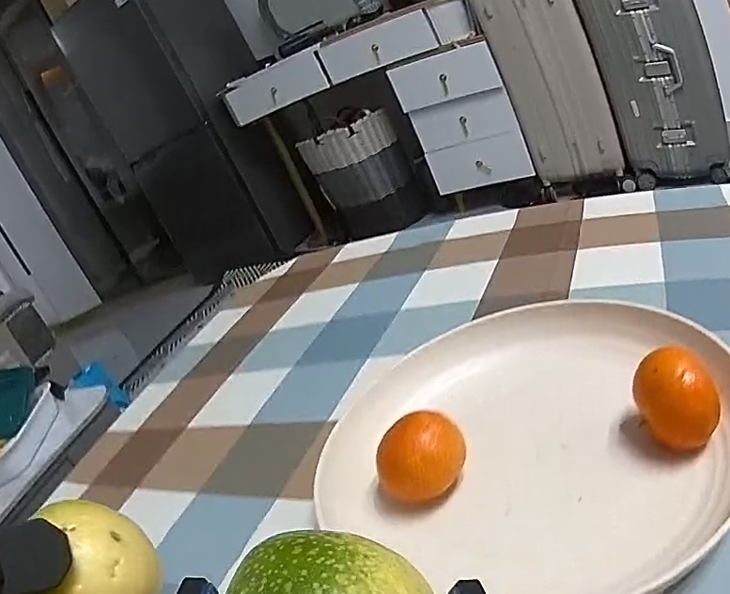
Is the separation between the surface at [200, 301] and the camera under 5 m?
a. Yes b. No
a
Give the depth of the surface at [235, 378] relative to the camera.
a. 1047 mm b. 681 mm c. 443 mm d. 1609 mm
c
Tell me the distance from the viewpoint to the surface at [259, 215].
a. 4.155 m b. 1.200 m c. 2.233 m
c
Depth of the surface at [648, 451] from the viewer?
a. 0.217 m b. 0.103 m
a
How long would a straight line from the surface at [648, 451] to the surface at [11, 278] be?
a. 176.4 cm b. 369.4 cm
b
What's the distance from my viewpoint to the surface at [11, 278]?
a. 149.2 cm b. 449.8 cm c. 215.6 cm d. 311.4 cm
d
